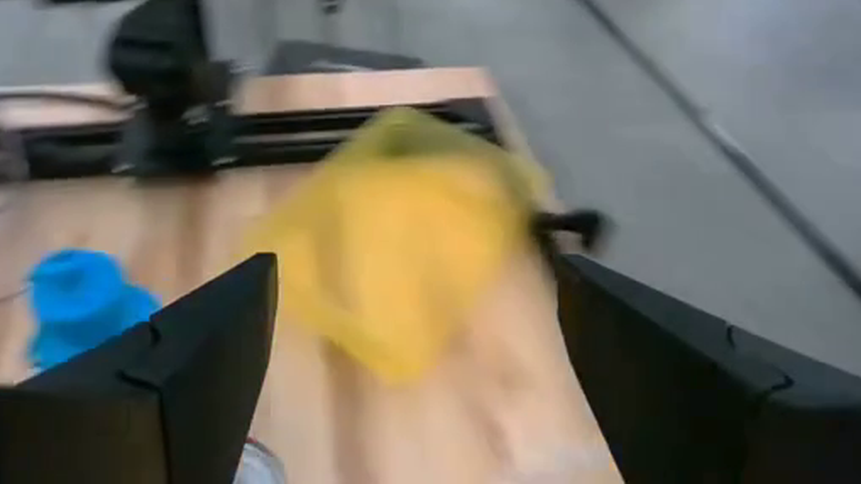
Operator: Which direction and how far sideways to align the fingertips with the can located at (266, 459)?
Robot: Left 8.1cm.
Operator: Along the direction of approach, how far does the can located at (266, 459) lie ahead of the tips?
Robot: 19.2cm.
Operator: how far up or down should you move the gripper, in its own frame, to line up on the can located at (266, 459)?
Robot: Down 25.6cm.
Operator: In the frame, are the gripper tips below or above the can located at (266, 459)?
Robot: Above.
